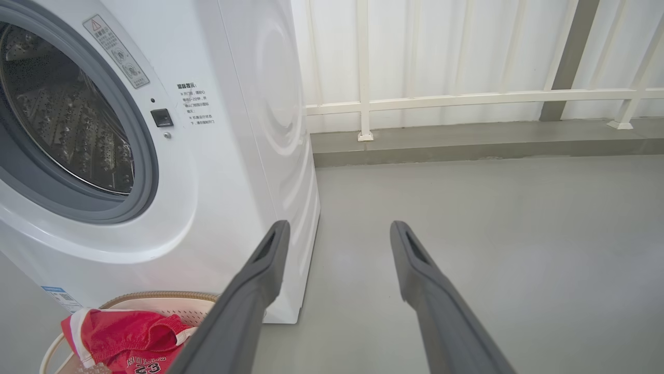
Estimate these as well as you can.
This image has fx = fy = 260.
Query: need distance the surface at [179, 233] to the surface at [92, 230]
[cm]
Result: 18.7 centimetres.
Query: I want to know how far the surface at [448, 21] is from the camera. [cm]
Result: 105.6 centimetres.
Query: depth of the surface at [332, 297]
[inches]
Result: 25.6 inches.
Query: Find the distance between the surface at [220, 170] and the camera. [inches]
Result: 13.7 inches.
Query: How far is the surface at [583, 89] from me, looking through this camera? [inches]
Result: 44.2 inches.
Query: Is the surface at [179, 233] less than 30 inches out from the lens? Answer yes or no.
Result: Yes.
